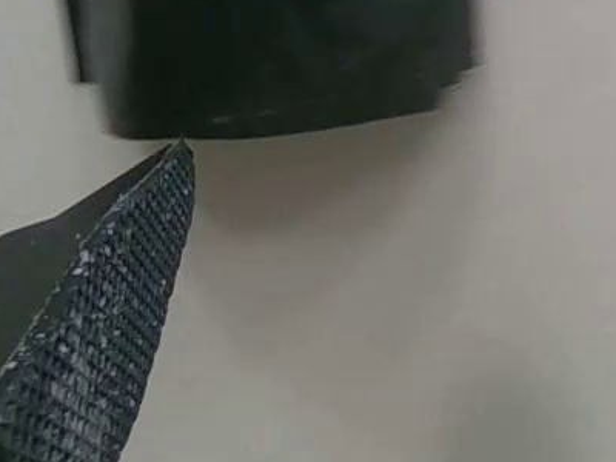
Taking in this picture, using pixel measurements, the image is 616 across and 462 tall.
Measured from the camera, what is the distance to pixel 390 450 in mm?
607

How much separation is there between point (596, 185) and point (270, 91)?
23.2 centimetres

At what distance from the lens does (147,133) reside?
19.07 inches

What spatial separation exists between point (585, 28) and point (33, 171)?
1.396 ft

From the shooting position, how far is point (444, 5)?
454 mm

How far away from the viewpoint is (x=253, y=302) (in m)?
0.599

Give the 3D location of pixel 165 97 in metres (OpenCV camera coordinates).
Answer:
(-0.084, -0.062, 0.470)

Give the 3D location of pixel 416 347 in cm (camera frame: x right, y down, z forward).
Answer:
(8.5, 6.6, 57.2)

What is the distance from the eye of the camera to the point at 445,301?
0.554 metres

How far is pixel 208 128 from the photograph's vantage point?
467 millimetres

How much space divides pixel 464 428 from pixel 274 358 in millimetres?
155

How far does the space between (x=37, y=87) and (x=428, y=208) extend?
0.990ft

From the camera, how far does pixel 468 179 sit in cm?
52.1

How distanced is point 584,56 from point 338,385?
27.1 centimetres

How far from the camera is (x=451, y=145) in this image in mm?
517

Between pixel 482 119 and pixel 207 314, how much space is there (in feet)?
0.818

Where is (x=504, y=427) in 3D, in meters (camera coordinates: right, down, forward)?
(0.154, 0.115, 0.573)

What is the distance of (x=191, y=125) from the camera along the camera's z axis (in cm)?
46.8
